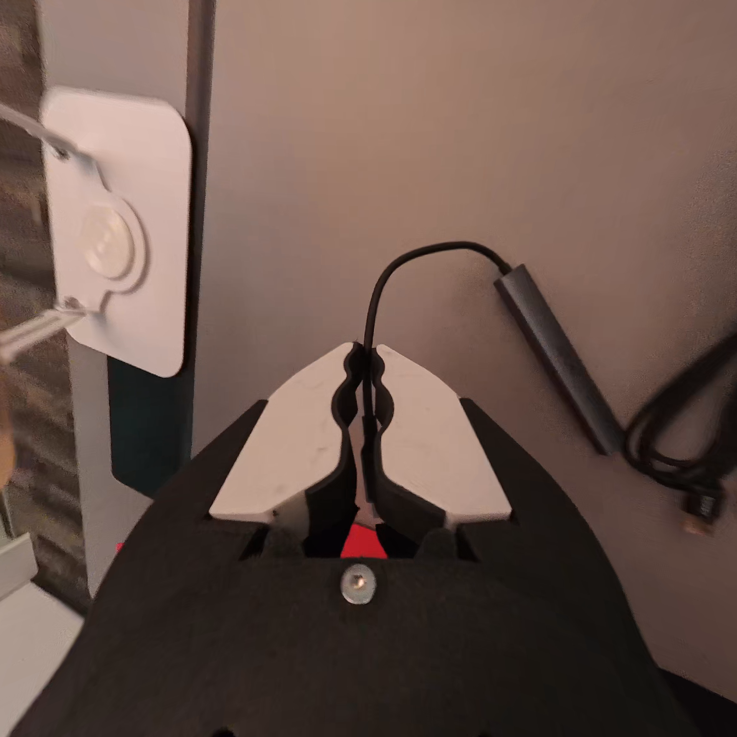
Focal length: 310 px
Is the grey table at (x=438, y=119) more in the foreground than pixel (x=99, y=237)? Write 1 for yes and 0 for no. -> 1
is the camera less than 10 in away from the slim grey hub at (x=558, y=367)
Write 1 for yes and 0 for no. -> 1
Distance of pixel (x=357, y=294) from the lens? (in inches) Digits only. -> 8.8
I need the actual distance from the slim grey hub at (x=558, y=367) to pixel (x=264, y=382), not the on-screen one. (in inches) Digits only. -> 8.7
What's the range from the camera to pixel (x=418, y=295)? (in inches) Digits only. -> 8.3
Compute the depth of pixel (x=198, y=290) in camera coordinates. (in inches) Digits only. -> 10.6
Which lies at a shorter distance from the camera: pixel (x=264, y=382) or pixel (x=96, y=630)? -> pixel (x=96, y=630)
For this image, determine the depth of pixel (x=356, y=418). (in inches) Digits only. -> 9.8
